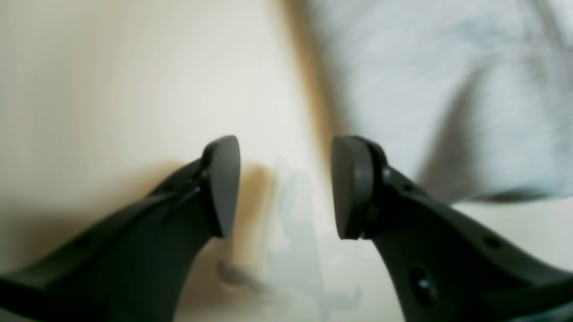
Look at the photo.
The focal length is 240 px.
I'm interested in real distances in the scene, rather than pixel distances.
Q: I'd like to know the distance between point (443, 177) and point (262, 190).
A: about 12.1 centimetres
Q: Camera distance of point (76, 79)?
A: about 16.6 centimetres
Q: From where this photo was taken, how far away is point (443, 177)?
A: about 16.1 centimetres
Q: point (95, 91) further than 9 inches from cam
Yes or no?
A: no
